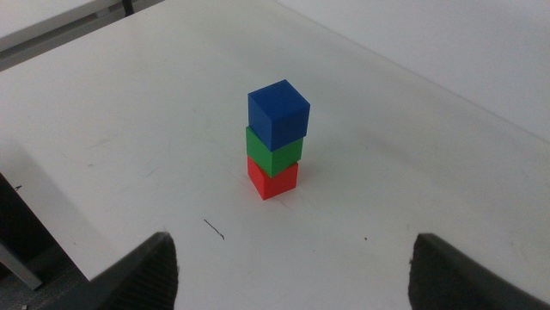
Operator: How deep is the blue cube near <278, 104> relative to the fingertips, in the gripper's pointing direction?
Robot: 30 cm.
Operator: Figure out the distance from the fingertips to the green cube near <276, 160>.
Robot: 33 cm from the fingertips.
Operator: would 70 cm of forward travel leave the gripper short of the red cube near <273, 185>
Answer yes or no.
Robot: no
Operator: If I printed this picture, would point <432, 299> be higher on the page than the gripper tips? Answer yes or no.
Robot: No.
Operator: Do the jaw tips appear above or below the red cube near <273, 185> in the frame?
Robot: In the frame, the jaw tips are below the red cube near <273, 185>.
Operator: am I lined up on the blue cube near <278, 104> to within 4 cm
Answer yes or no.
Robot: yes
